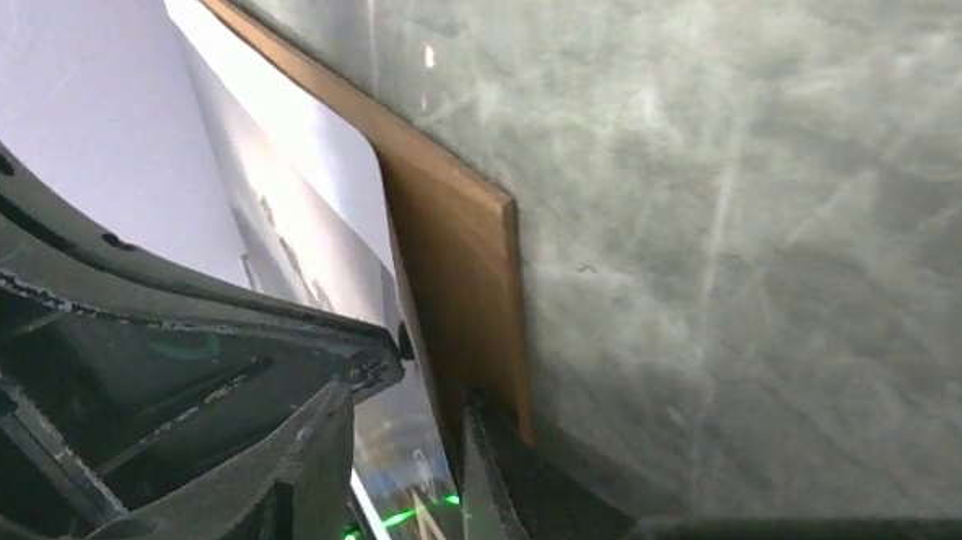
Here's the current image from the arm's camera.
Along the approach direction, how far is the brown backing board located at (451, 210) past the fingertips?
The brown backing board is 1.2 centimetres ahead.
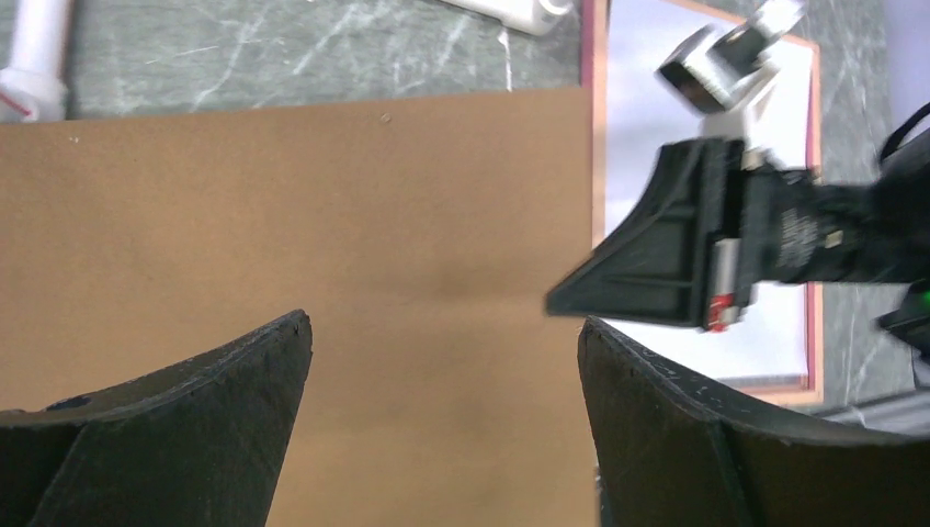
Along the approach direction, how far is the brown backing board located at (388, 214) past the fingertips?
The brown backing board located at (388, 214) is 12.2 centimetres ahead.
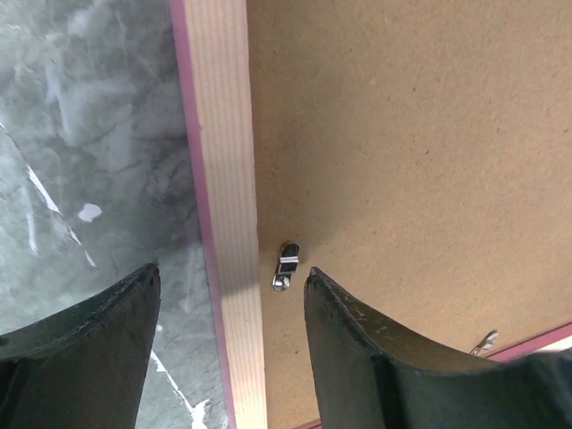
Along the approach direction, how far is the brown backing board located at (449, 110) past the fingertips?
The brown backing board located at (449, 110) is 4.5 centimetres ahead.
